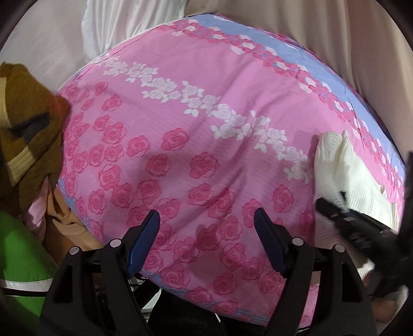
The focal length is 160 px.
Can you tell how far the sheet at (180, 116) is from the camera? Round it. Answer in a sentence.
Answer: I'd say 0.23m.
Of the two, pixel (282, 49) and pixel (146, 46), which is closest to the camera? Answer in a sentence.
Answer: Pixel (146, 46) is closest.
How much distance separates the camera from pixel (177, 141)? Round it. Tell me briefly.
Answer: About 0.22m.
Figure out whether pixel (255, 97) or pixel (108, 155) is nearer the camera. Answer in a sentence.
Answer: The closer one is pixel (108, 155).
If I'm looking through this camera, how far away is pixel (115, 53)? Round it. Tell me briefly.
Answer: Maybe 0.29m.
